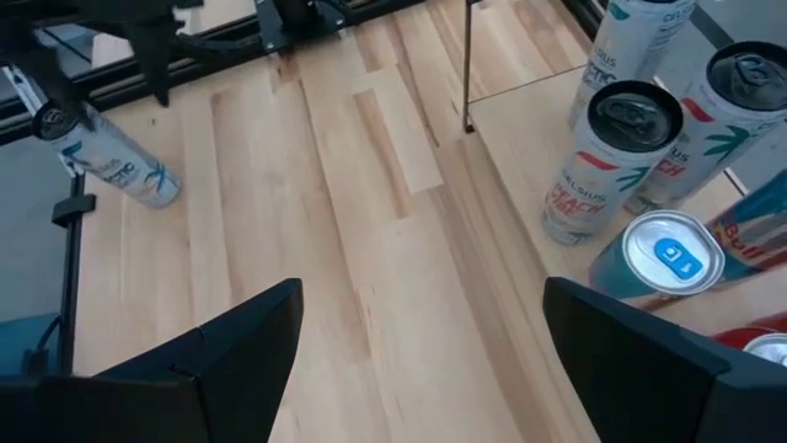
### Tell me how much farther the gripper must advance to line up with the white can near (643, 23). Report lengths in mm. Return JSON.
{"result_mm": 230}

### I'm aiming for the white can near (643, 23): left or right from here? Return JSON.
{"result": "right"}

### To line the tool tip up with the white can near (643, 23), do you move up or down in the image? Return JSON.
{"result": "up"}

